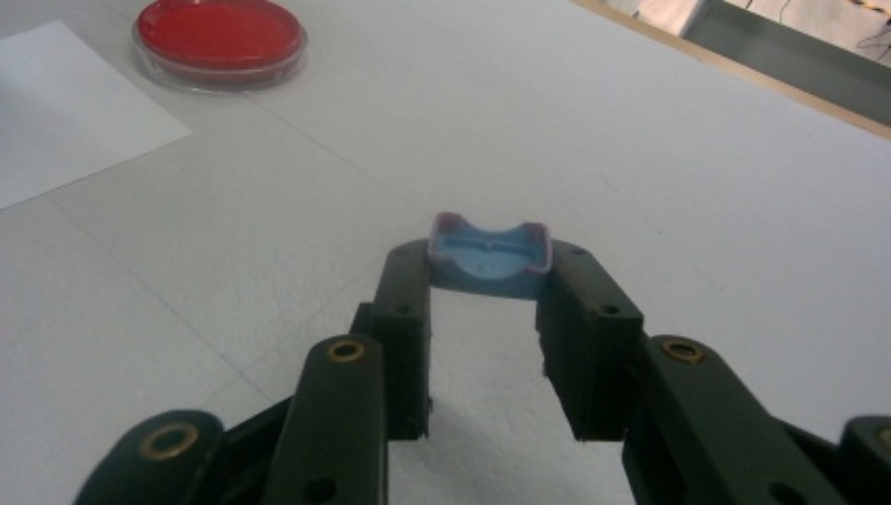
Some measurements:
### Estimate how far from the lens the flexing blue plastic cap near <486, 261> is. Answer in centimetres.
8.4cm

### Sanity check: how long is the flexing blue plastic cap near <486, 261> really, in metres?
0.022m

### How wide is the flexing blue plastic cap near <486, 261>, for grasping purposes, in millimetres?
11mm

